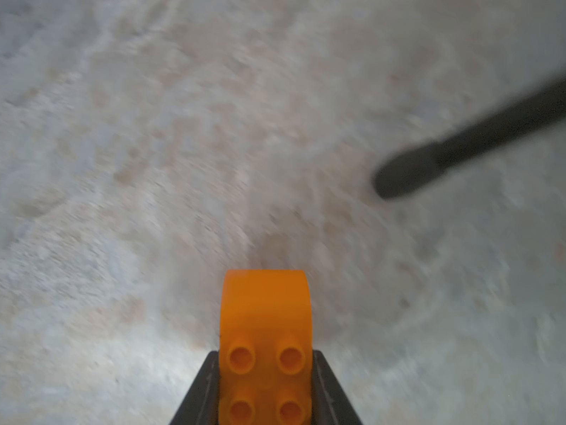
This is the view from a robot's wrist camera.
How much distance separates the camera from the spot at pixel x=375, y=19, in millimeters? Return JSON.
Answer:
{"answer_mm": 122}
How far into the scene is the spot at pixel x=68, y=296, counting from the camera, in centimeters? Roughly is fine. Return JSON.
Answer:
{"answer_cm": 10}
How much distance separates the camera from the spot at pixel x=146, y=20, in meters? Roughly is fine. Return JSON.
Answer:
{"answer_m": 0.11}
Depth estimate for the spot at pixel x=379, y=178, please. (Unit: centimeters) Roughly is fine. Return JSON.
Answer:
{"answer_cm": 11}
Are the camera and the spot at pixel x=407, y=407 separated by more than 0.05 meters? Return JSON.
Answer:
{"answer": true}
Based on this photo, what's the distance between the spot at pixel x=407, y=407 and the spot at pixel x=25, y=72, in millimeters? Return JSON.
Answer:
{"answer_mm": 239}
